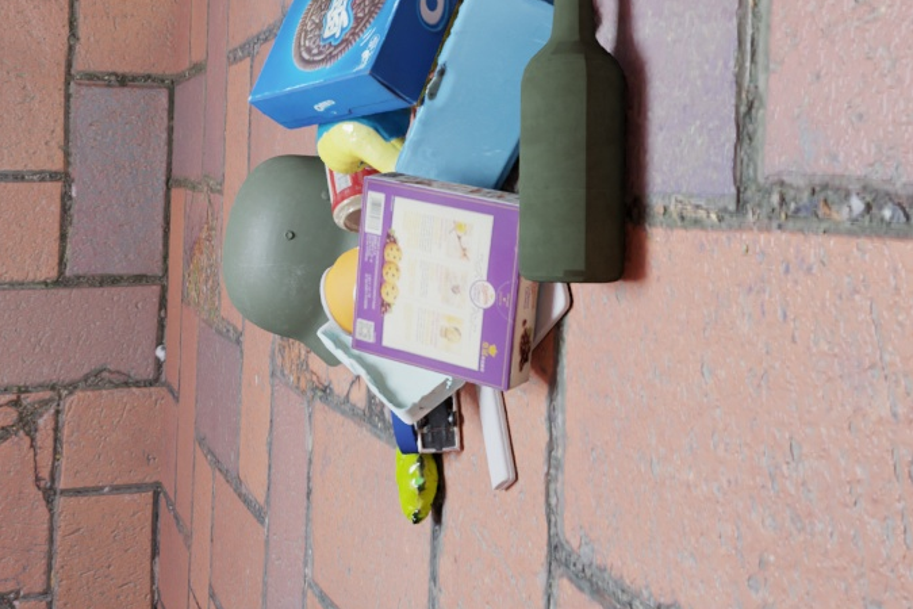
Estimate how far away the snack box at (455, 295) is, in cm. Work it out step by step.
Edge pixels: (445, 182), (445, 375)
Physical size ≈ 15.0 cm
Apparent size = 375 - 182 = 193 px
Focal length ≈ 1240 px
Distance from the camera = focal length · physical size / apparent size = 1240 · 15.0 / 193 = 96.4 cm
